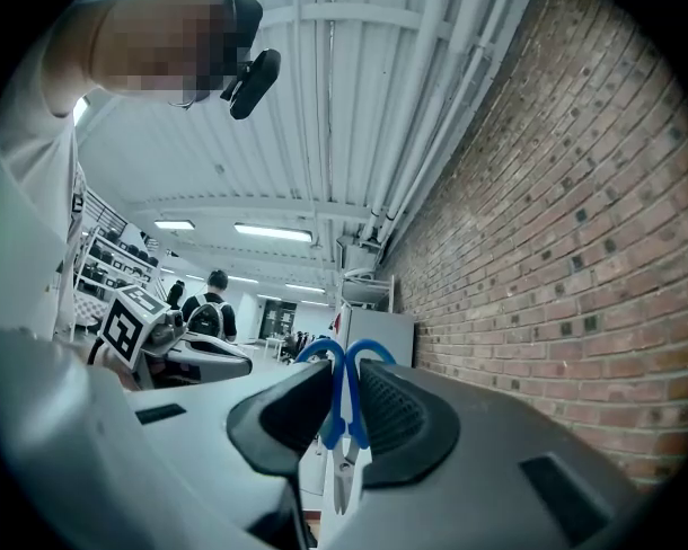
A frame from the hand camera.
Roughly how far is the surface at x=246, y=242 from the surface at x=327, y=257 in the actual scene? The distance is about 192 centimetres.
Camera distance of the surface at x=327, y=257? The depth is 365 centimetres.
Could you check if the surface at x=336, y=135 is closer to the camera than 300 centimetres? yep
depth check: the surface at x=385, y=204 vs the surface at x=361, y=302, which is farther That's the surface at x=361, y=302.
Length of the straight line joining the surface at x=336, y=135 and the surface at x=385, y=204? approx 91 centimetres
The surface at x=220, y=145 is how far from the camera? About 141 centimetres from the camera.
